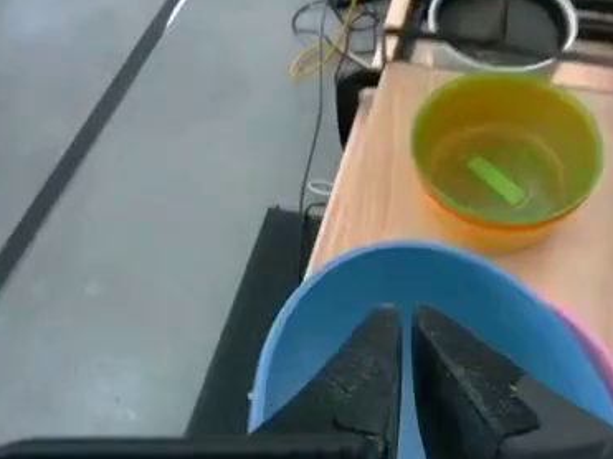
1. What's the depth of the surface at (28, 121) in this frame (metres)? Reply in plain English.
1.868 m from the camera.
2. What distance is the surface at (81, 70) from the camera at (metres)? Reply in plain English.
It's about 1.965 m away.
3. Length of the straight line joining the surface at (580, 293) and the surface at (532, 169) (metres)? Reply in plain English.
0.091 m or so.
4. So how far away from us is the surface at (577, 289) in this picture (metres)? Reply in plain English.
Estimated at 0.330 m.
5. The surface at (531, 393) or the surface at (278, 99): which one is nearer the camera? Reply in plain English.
The surface at (531, 393).
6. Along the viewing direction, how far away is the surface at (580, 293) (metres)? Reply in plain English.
Somewhere near 0.329 m.
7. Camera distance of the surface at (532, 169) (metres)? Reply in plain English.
Looks like 0.361 m.
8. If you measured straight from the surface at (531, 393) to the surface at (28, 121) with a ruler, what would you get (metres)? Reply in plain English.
2.070 m
